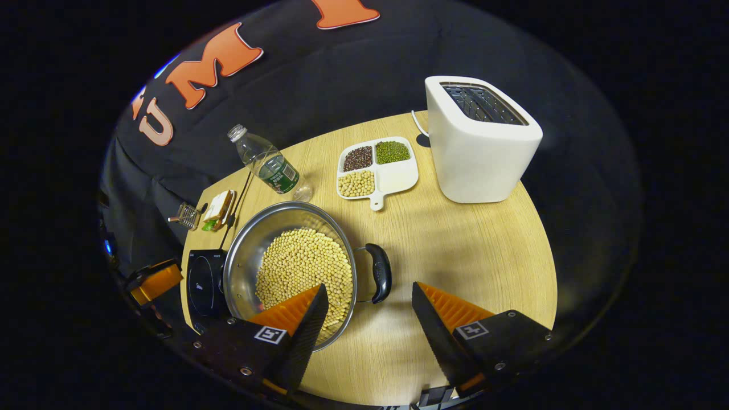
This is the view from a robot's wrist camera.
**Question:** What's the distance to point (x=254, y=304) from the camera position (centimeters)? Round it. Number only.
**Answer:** 24

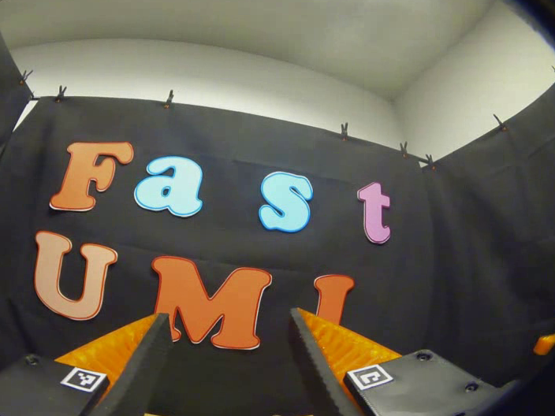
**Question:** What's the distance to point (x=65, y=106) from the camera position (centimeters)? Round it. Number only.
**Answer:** 60

